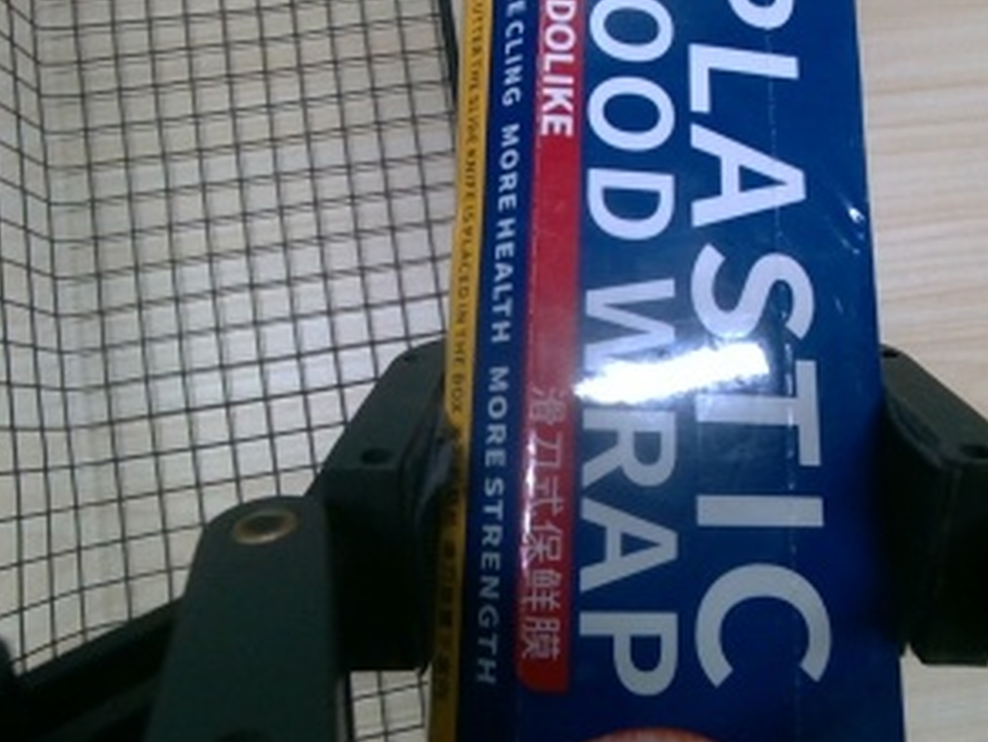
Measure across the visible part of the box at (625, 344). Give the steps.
Actual size ≈ 5.0 cm
Edge pixels: (453, 344), (875, 344)
Size in pixels = 875 - 453 = 422 px
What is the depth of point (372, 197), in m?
0.26
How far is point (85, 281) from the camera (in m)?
0.25
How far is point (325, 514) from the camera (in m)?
0.07
